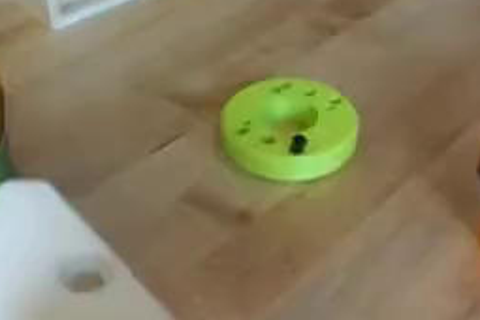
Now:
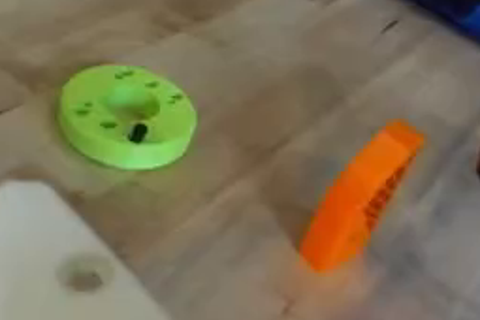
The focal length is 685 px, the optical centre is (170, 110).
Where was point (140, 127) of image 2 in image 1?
[298, 138]
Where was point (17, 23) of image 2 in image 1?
[179, 54]
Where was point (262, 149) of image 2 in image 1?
[436, 143]
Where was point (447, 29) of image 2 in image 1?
out of view
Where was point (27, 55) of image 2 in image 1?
[190, 83]
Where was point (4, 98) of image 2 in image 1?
[172, 127]
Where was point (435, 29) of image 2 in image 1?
out of view
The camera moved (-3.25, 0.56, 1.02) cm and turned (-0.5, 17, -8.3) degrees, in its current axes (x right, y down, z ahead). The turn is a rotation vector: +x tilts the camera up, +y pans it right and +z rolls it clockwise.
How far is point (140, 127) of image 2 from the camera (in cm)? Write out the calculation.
In image 1: (298, 138)
Lens distortion: small
With the camera's turn undone = (298, 138) rotated by (0.5, -17, 8.3) degrees = (89, 135)
Parallax in x = 89 − 140 = -51 px
Pixels from centre = 89 − 170 = -81 px
Depth = (focal length × move right − pixels from centre × move ahead) / parallax = (685 × (-3.25) − (-81) × 1.02) / (-51) = (-2226.25 − (-82.62)) / (-51) = -2143.63 / (-51) = 42.0 cm
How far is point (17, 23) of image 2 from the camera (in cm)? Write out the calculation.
In image 1: (179, 54)
Lens distortion: small
With the camera's turn undone = (179, 54) rotated by (0.5, -17, 8.3) degrees = (-20, 32)
Parallax in x = -20 − 17 = -37 px
Pixels from centre = -20 − 170 = -190 px
Depth = (focal length × move right − pixels from centre × move ahead) / parallax = (685 × (-3.25) − (-190) × 1.02) / (-37) = (-2226.25 − (-193.8)) / (-37) = -2032.45 / (-37) = 54.9 cm
